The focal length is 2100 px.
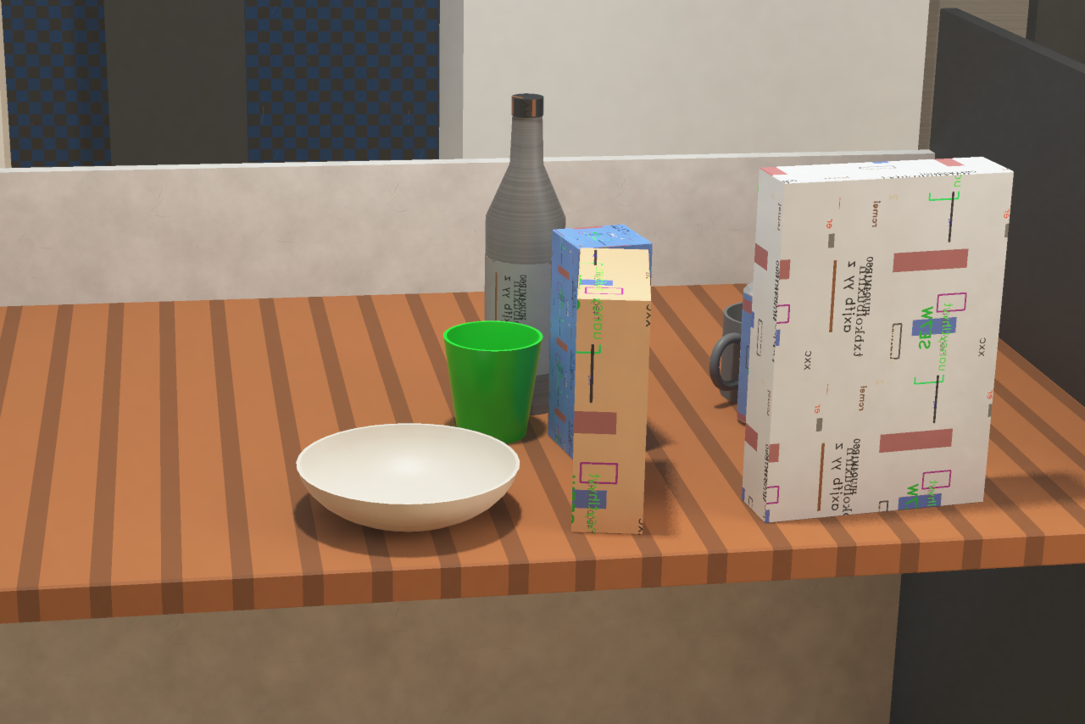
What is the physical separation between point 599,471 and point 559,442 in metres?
0.211

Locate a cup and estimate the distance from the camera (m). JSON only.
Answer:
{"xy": [492, 375], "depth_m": 1.899}

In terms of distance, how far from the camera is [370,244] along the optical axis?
7.735 ft

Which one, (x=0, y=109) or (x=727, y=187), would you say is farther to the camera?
(x=0, y=109)

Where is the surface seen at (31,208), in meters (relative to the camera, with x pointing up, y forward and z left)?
(0.167, 2.279, 0.555)

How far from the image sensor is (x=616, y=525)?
173.5 centimetres

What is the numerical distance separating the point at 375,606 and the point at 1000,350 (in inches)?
31.36

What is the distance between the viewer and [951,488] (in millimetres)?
1806

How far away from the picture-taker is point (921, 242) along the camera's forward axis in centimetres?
172.3

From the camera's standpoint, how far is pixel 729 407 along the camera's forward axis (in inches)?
80.33

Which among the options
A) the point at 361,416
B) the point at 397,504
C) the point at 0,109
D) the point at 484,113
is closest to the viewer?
the point at 397,504

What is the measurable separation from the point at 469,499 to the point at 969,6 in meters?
2.667

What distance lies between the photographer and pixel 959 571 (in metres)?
2.413

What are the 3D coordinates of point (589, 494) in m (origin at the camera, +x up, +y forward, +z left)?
(-0.109, 1.727, -0.039)

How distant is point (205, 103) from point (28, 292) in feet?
6.760

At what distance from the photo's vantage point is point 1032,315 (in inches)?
85.82

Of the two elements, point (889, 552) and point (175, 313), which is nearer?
point (889, 552)

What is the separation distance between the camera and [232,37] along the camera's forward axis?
14.043ft
